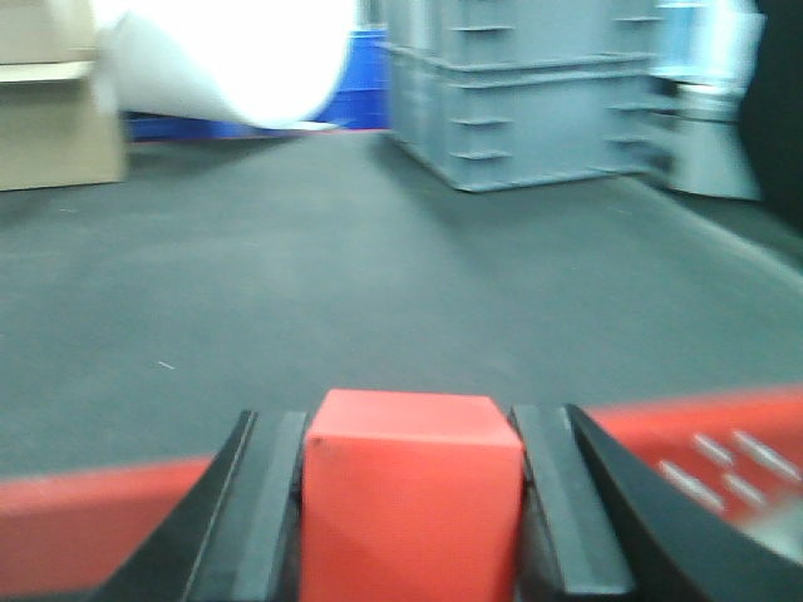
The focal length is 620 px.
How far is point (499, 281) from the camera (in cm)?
86.3
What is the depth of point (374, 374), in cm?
66.6
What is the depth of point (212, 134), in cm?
167.1
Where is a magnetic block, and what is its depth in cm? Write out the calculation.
Position in the image: (412, 483)
Opposite edges: (301, 496), (522, 496)
Apparent span = 522 - 301 = 221 px
Actual span: about 3.2 cm
Distance = focal length * actual span / apparent span = 620 * 3.2 / 221 = 9.0 cm
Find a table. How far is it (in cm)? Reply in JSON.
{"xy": [377, 290], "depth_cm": 84.8}
